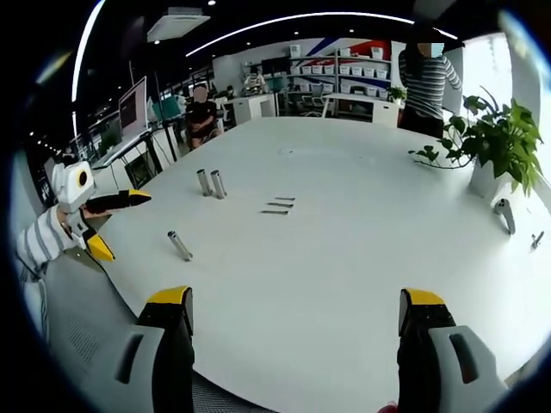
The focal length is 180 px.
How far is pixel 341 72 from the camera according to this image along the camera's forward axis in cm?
374.2

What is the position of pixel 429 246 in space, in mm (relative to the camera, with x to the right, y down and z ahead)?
(249, 62, 245)

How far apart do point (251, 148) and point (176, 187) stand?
0.300 meters

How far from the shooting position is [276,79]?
11.328 feet

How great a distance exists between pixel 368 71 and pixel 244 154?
497.5 cm

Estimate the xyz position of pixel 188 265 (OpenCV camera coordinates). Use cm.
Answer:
(-16.3, 9.0, 26.0)

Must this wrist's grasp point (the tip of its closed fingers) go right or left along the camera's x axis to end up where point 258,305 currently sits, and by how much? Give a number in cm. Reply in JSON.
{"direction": "left", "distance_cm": 4.0}

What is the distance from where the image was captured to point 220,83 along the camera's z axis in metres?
4.542

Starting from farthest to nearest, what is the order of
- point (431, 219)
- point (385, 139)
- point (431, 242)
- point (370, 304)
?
point (385, 139), point (431, 219), point (431, 242), point (370, 304)

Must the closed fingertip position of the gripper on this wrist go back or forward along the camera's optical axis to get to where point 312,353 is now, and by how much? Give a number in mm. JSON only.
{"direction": "forward", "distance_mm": 31}

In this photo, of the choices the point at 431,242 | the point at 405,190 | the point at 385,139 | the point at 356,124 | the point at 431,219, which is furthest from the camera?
the point at 356,124

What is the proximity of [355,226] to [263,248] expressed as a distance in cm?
15.8

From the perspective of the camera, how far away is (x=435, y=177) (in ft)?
1.363

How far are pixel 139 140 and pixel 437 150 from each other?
129.8 centimetres

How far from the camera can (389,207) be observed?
0.330 m

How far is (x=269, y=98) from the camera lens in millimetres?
3427

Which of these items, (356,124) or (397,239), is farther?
(356,124)

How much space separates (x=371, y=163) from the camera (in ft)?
1.572

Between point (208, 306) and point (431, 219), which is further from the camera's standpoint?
point (431, 219)

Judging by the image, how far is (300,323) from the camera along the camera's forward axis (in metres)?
0.188

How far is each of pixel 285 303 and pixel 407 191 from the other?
0.369 metres

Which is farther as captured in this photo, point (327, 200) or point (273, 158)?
point (273, 158)

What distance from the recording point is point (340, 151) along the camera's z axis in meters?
0.559

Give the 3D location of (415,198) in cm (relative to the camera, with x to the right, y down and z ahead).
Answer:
(29.6, -2.9, 34.7)

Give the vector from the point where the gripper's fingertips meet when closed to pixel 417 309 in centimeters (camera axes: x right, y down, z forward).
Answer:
(4.9, -2.2, -7.3)

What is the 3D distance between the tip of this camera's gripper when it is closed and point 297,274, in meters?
0.119

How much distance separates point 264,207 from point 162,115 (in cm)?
190.7
